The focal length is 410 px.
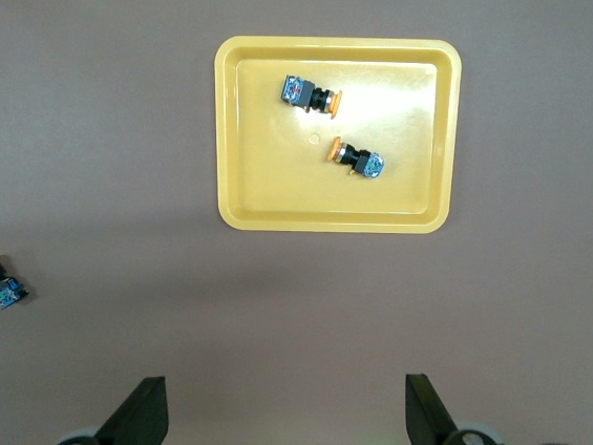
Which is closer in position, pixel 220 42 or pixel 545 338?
pixel 220 42

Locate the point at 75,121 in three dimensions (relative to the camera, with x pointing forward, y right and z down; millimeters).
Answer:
(608, -324, -148)

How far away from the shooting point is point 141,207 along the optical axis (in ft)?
2.06

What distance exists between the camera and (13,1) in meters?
0.58

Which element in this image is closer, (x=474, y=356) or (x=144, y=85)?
(x=144, y=85)

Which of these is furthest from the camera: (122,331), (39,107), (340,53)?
(122,331)

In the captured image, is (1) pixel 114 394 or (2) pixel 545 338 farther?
(1) pixel 114 394

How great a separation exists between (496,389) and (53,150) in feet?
2.61

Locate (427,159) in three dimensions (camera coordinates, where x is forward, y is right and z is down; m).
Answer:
(0.589, 0.192, -0.093)

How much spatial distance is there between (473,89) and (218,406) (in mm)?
640

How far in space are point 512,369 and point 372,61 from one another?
0.54 m

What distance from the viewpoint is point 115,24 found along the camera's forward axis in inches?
22.81

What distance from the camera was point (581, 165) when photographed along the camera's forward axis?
0.58 meters

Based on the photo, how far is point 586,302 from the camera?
61.4 cm

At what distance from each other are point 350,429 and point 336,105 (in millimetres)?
529

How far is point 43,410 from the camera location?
0.70 meters

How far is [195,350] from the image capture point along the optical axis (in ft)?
2.18

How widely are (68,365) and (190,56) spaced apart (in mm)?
538

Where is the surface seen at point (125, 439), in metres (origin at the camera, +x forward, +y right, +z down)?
(0.117, -0.050, 0.063)

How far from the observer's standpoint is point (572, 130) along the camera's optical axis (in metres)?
0.57

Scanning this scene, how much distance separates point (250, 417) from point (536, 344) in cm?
48.9

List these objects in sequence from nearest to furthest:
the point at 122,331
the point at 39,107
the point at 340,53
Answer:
the point at 340,53 < the point at 39,107 < the point at 122,331

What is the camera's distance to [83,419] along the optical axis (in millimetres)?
702
